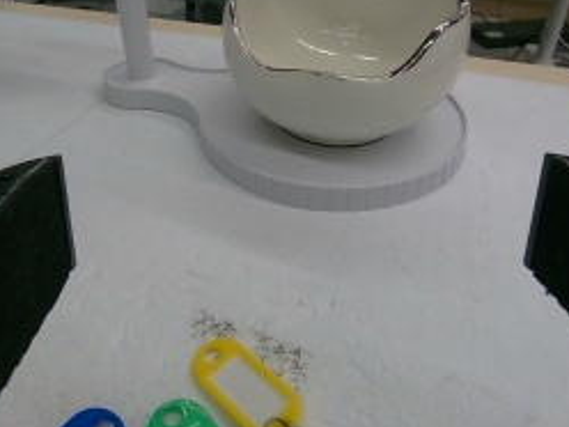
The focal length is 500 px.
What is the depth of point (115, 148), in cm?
31.7
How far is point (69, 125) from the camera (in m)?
0.342
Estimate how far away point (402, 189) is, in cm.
26.1
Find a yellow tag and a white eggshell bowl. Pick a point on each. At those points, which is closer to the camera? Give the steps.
Yellow tag: at (246, 382), depth ≈ 18.1 cm
White eggshell bowl: at (349, 42), depth ≈ 32.7 cm
Depths: 18.1 < 32.7
Answer: yellow tag
